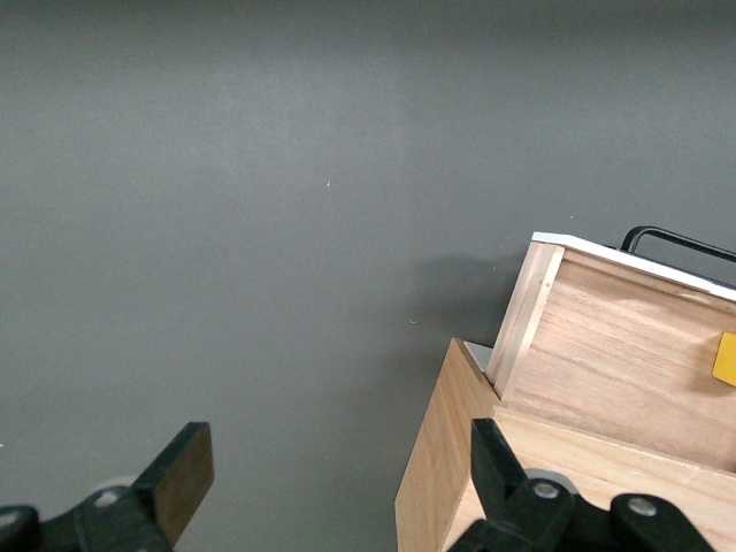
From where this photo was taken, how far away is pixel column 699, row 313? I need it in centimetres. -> 43.7 cm
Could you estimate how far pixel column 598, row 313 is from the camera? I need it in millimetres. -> 439 mm
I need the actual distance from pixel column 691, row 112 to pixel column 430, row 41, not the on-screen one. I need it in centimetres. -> 32.5 cm
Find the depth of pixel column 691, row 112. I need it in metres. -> 0.531 m
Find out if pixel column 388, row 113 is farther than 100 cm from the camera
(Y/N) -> N
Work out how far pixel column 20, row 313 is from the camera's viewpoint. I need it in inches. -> 23.1 in
